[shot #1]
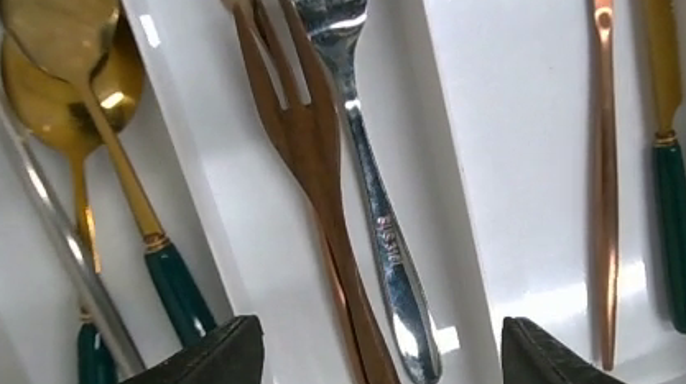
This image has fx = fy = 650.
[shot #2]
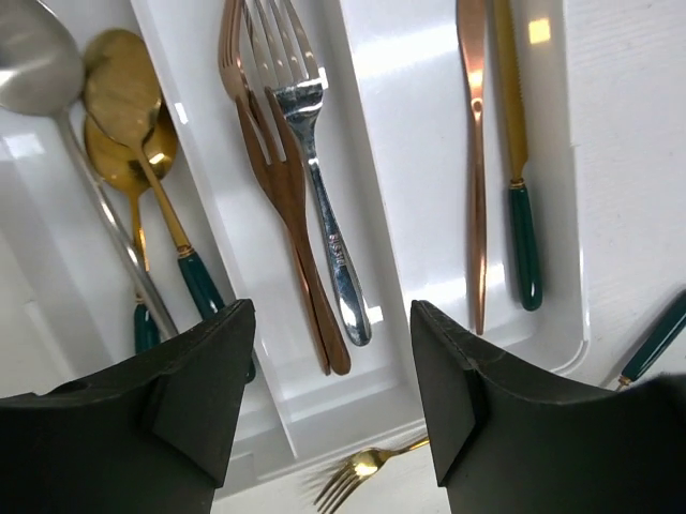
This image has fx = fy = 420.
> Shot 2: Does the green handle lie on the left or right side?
Right
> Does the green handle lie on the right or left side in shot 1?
Right
